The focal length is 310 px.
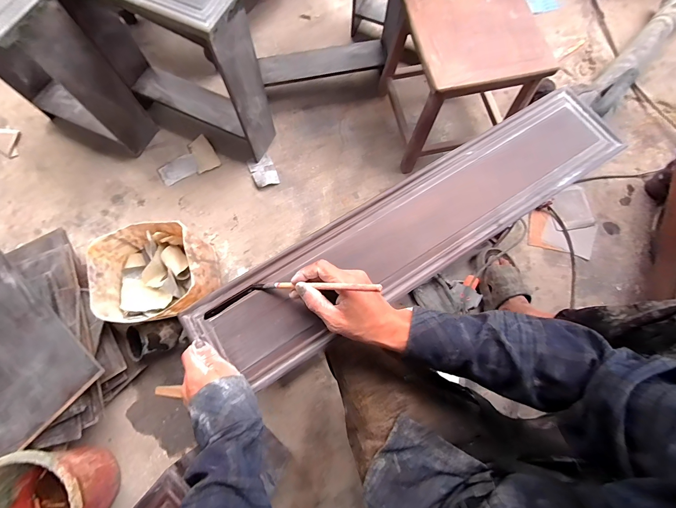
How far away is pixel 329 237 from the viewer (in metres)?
0.468

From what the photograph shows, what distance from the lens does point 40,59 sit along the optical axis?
0.604 meters

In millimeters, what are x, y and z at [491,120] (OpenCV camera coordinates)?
(442, -382, 889)

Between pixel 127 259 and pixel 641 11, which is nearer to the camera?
pixel 127 259

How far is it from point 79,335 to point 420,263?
0.708m

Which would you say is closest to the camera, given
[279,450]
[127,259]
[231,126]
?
[279,450]

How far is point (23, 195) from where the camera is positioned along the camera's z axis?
87.1cm

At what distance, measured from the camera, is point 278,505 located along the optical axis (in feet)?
2.251

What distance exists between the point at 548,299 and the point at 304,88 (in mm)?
924

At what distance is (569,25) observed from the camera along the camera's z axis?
3.413ft

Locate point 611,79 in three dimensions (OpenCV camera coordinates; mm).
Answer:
(772, -493, 875)

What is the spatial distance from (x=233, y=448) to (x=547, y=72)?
33.91 inches

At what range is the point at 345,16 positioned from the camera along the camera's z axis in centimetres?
105.7

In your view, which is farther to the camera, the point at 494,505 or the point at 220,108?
the point at 220,108

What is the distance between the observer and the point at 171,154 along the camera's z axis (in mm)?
909

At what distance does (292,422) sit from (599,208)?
3.342 feet

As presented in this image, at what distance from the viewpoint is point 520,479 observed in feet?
1.128

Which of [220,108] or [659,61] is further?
[659,61]

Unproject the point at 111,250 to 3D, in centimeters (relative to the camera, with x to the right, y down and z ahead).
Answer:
(-51.8, -0.8, 70.8)

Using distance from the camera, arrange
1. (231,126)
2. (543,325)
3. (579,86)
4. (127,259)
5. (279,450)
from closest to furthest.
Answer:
(543,325) < (279,450) < (127,259) < (231,126) < (579,86)

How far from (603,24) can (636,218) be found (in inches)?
27.50

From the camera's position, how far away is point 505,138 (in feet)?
1.719

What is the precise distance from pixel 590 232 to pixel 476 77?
554mm
